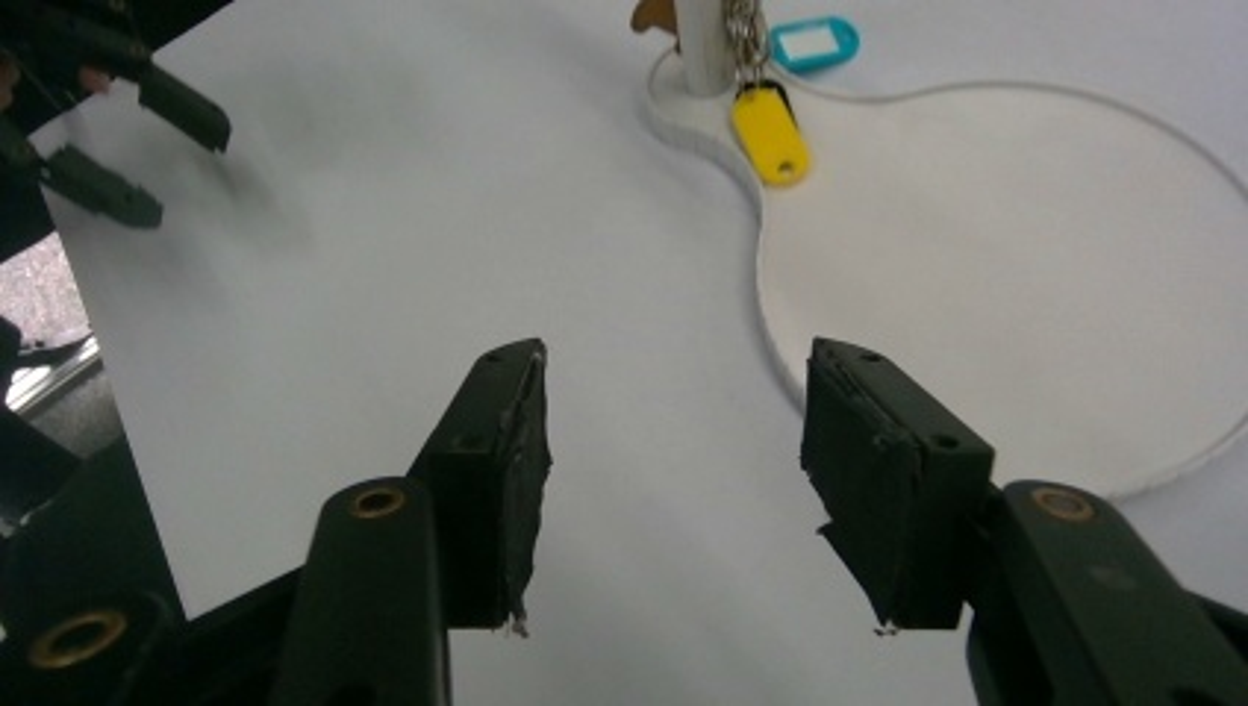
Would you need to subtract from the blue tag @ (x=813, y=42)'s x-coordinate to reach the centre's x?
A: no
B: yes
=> B
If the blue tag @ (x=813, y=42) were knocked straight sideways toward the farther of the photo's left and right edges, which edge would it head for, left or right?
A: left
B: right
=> A
